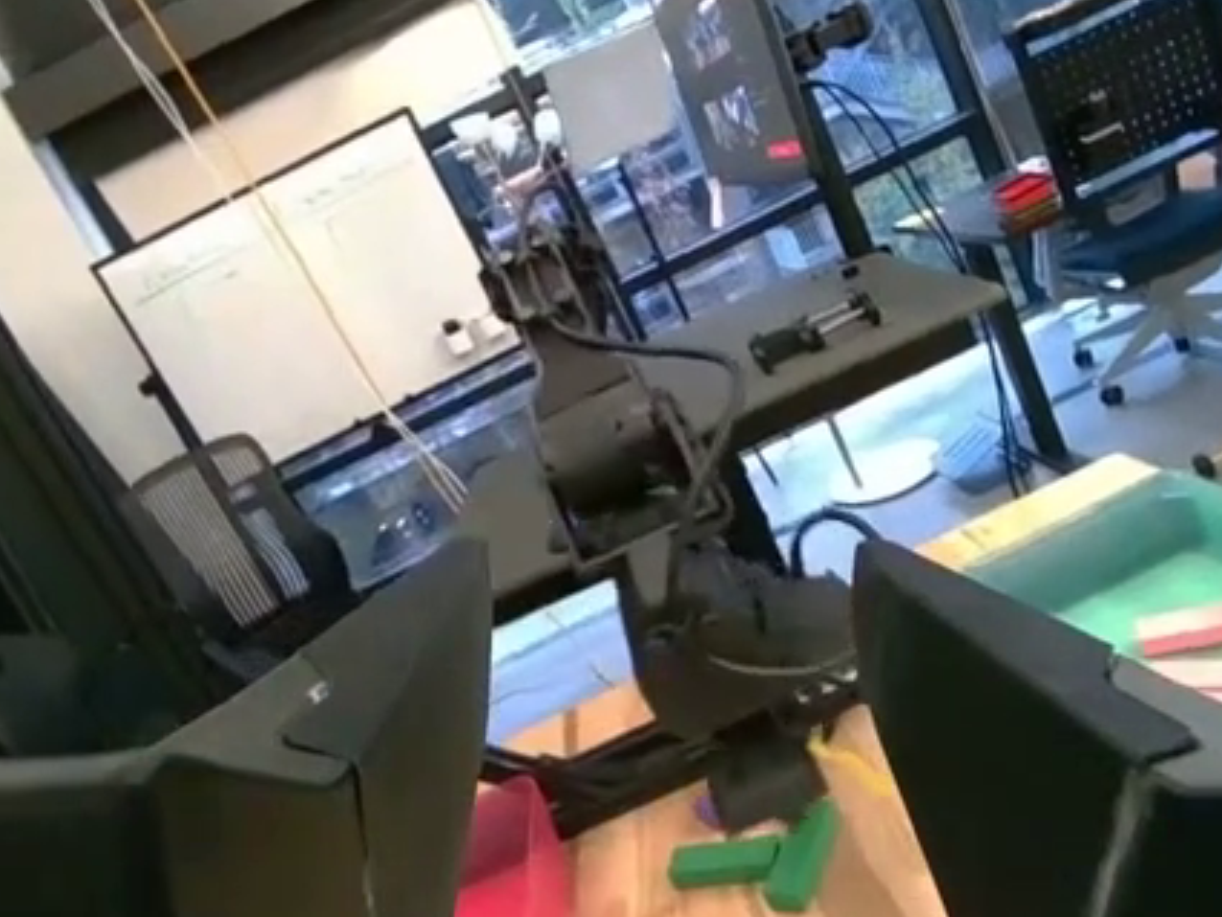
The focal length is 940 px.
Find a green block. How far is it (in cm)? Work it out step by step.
Position in the image: (723, 863)
Edge pixels: (670, 870), (778, 856)
Apparent size = √((778 − 670)² + (870 − 856)²) = 109 px
True size ≈ 7.4 cm
Depth = focal length × true size ÷ apparent size = 940 × 7.4 ÷ 109 = 63.8 cm
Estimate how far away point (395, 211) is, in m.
3.25
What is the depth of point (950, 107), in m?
3.61
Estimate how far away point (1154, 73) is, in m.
2.06
